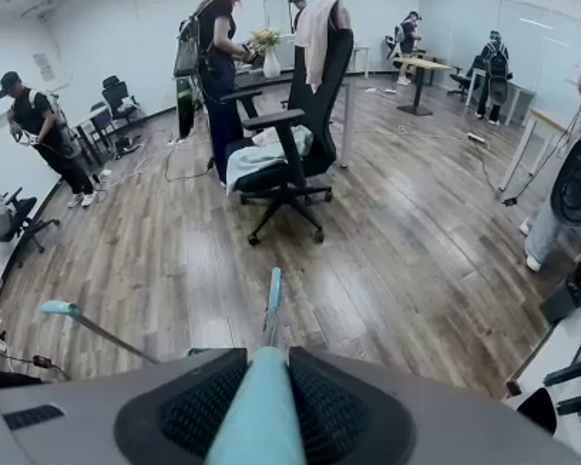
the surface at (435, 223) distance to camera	51.6 in.
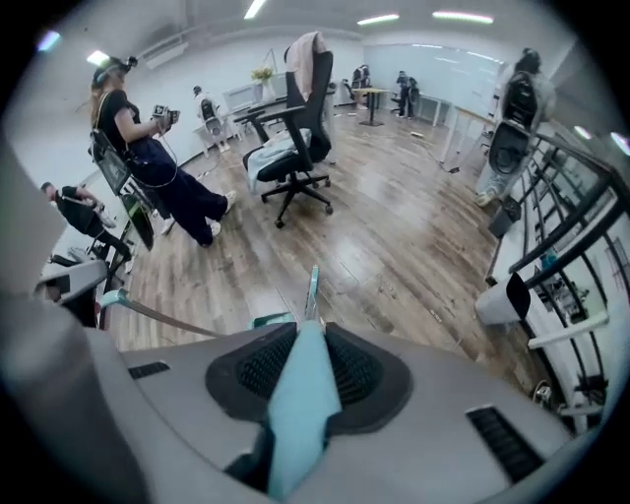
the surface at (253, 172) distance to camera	31.2 in.
